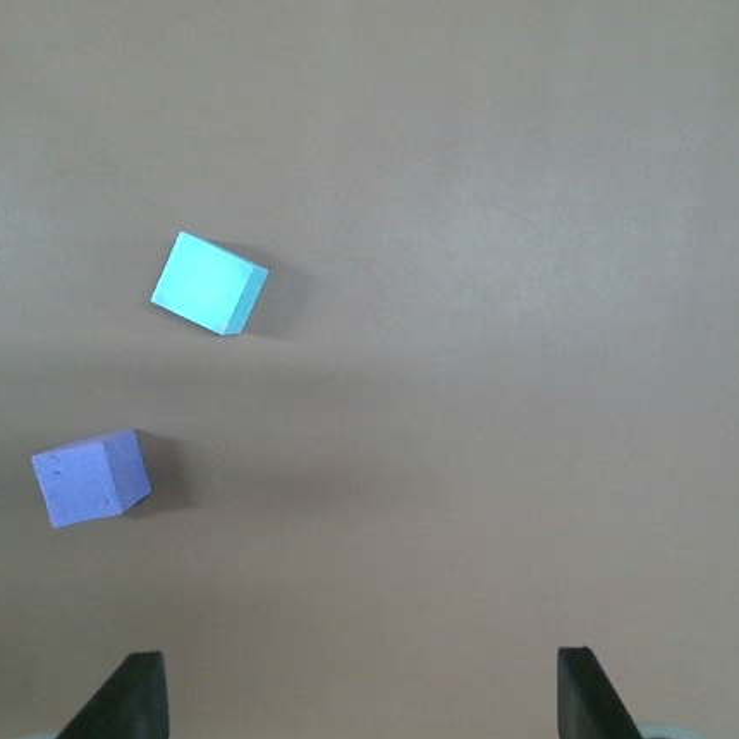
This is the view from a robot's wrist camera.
### If the arm must grab whichever item is horizontally nearer the right edge of the image, which does it take, the light blue block at x=210, y=284 or the purple block at x=97, y=476? Format: JSON
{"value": "the light blue block"}

### Placing cropped thumbnails of the light blue block at x=210, y=284 and the purple block at x=97, y=476 side by side in their original left-to-right order, which would be at the right end, the purple block at x=97, y=476 or the light blue block at x=210, y=284? Format: JSON
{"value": "the light blue block"}

